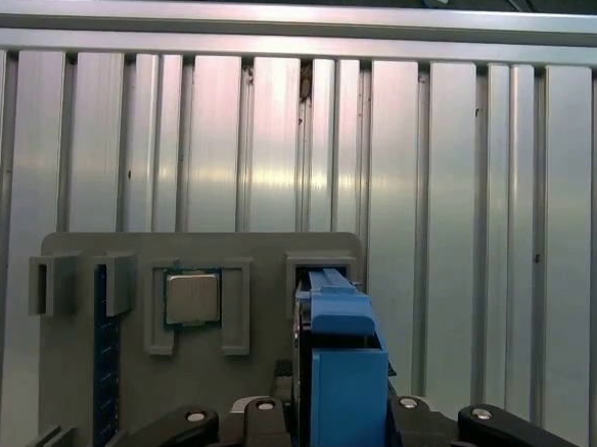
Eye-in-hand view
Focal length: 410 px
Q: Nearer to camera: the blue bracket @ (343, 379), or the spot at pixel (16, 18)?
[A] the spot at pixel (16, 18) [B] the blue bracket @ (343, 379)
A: [B]
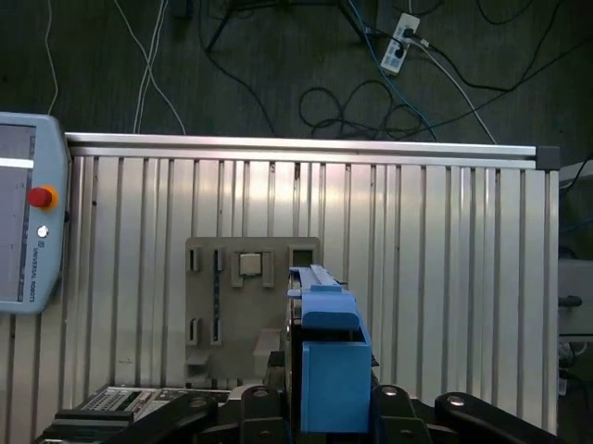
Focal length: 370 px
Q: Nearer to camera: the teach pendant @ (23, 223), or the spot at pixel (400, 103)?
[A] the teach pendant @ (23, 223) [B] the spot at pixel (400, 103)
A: [A]
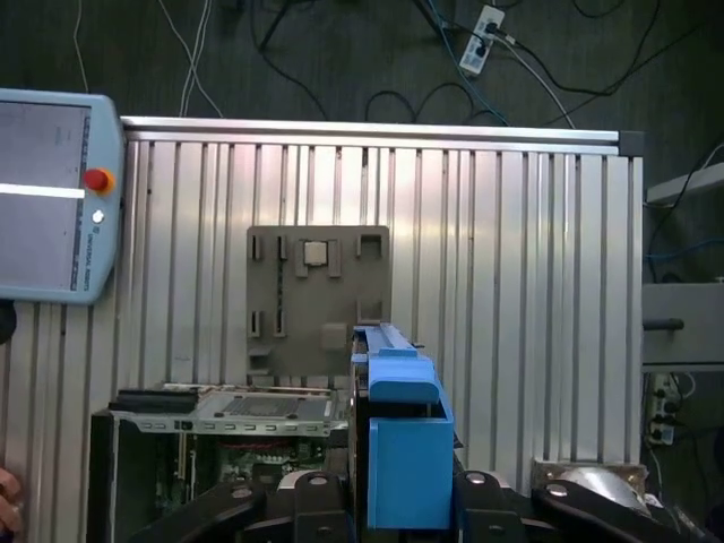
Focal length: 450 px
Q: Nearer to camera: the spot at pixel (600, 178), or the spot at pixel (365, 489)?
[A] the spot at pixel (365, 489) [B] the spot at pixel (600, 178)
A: [A]
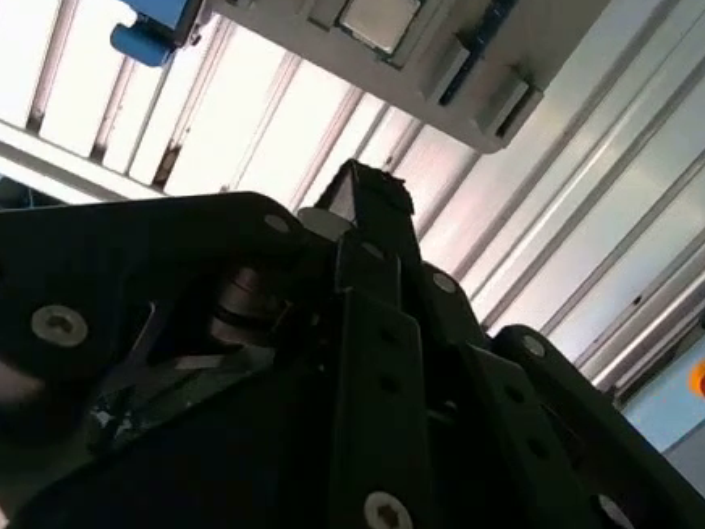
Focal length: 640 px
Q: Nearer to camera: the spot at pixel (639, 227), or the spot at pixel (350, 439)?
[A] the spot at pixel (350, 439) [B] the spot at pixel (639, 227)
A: [A]
